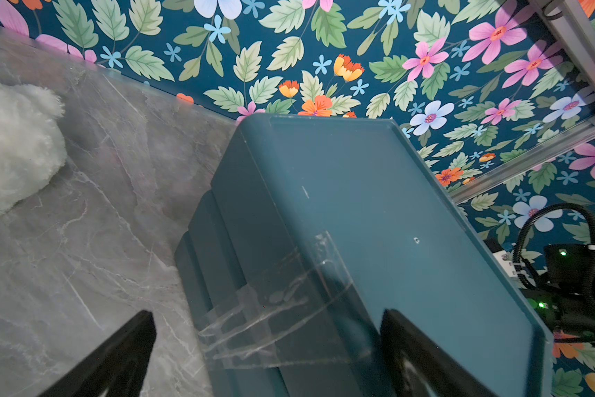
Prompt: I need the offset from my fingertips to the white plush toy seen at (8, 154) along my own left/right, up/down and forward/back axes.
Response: left by 20.0 centimeters, up by 3.2 centimeters and forward by 10.6 centimeters

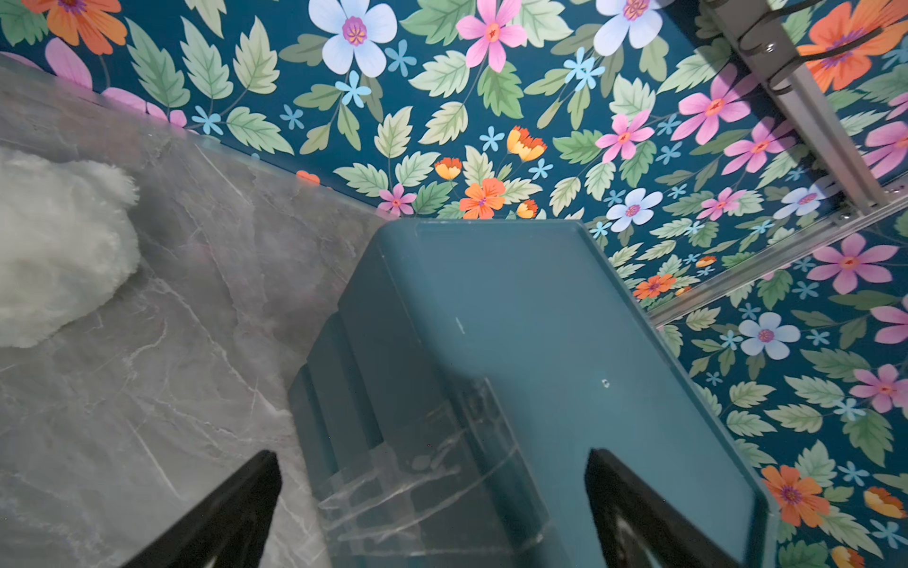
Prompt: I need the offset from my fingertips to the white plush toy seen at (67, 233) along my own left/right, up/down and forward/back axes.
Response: left by 21.3 centimeters, up by 3.2 centimeters and forward by 11.2 centimeters

